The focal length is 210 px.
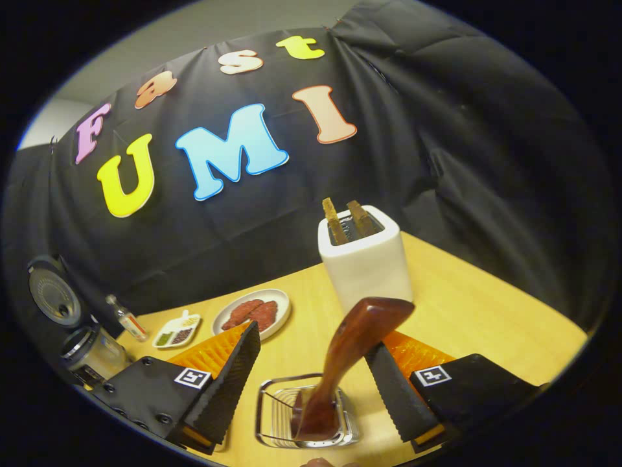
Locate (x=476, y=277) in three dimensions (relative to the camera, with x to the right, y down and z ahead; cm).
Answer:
(31.6, 9.2, 29.3)

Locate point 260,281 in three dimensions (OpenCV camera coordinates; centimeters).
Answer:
(-17.9, 19.5, 70.6)

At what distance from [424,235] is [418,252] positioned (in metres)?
0.28

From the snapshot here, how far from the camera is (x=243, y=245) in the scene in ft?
2.19

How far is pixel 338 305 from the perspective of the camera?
399 mm

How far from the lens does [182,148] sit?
0.57m

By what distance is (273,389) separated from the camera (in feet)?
0.73

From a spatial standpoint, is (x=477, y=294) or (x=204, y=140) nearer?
(x=477, y=294)

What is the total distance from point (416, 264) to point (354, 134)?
22.25 inches

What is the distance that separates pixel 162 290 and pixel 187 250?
0.770ft

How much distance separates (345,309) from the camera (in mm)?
314

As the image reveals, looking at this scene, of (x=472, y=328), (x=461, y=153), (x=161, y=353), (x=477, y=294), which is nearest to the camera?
(x=472, y=328)

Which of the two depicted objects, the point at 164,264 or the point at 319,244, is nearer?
the point at 319,244

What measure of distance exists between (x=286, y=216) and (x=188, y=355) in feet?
2.03

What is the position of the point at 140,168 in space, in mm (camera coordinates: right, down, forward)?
(-612, -272, 522)

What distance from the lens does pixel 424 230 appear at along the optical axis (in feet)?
2.32

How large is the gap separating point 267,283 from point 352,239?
16.15 inches

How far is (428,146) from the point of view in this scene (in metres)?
0.63

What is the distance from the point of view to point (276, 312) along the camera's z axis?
0.43 metres

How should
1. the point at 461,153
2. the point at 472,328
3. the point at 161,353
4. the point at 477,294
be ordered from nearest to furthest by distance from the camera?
the point at 472,328, the point at 477,294, the point at 161,353, the point at 461,153

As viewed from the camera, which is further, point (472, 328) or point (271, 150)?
point (271, 150)

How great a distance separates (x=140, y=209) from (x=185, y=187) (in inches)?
8.08

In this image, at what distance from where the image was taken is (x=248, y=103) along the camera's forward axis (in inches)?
23.37
